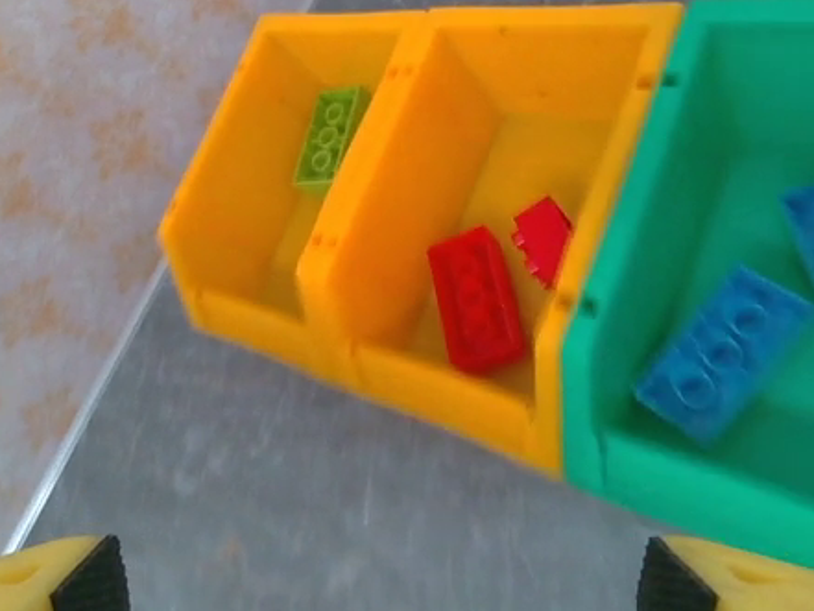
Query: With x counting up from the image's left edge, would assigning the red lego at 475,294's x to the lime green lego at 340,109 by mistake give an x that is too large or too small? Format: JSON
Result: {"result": "too large"}
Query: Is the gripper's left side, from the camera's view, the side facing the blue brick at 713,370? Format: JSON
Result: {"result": "no"}
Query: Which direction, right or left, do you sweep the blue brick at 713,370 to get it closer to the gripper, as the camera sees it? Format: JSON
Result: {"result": "left"}
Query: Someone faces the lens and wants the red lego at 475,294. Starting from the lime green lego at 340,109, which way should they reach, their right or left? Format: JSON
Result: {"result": "left"}
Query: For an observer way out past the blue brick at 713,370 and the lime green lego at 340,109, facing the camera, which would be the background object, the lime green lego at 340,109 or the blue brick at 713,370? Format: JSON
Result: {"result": "the blue brick"}
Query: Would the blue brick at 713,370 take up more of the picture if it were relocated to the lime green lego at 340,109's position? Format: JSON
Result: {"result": "no"}
